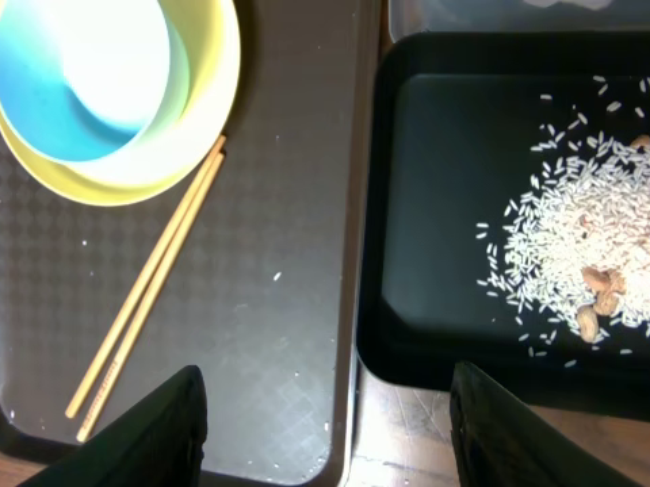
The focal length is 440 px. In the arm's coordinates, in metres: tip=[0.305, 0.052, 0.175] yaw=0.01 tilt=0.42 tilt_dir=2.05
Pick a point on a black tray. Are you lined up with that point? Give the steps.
Black tray: at (463, 81)
Spot straight below the gripper: (378, 283)
Offset right in the image ≈ 0.047 m
Offset up in the image ≈ 0.120 m
Image right, in the arm's axes = (cos(yaw), sin(yaw)) = (cos(0.01), sin(0.01)) = (1.000, 0.010)
Image up, in the arm's axes = (-sin(yaw), cos(yaw)) = (-0.010, 1.000)
Move = offset right * image right + offset up * image up = 0.047 * (1.000, 0.010) + 0.120 * (-0.010, 1.000) = (0.046, 0.120) m
New position = tip + move = (0.305, 0.052) + (0.046, 0.120) = (0.351, 0.172) m
Distance to move = sqrt(0.046^2 + 0.120^2) = 0.129 m
Lined up (within 0.02 m)? 0.129 >= 0.02, so no
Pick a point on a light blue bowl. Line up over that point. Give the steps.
Light blue bowl: at (62, 129)
Spot straight below the gripper: (378, 283)
Offset right in the image ≈ -0.207 m
Offset up in the image ≈ 0.097 m
Image right, in the arm's axes = (cos(yaw), sin(yaw)) = (cos(0.01), sin(0.01)) = (1.000, 0.010)
Image up, in the arm's axes = (-sin(yaw), cos(yaw)) = (-0.010, 1.000)
Move = offset right * image right + offset up * image up = -0.207 * (1.000, 0.010) + 0.097 * (-0.010, 1.000) = (-0.208, 0.095) m
New position = tip + move = (0.305, 0.052) + (-0.208, 0.095) = (0.097, 0.147) m
Distance to move = sqrt((-0.208)^2 + 0.095^2) = 0.229 m
Lined up already (within 0.02 m)? 0.229 >= 0.02, so no
